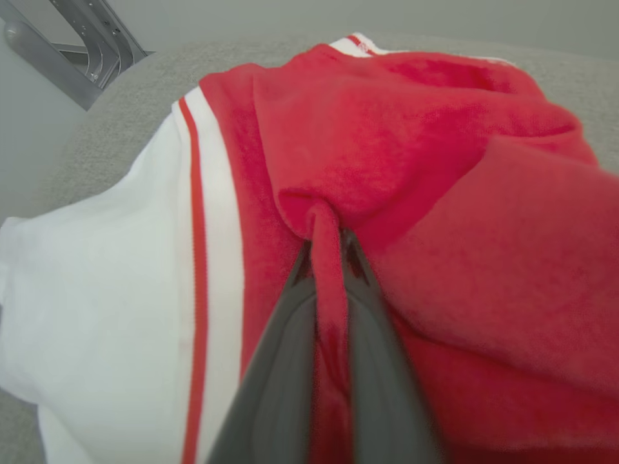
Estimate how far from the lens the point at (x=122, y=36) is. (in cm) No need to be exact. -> 54
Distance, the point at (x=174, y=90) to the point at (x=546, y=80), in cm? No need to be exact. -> 18
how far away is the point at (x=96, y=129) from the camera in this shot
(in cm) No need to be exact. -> 17
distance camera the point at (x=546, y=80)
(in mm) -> 129
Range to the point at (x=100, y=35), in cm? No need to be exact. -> 54
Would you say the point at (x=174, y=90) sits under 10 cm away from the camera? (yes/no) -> No
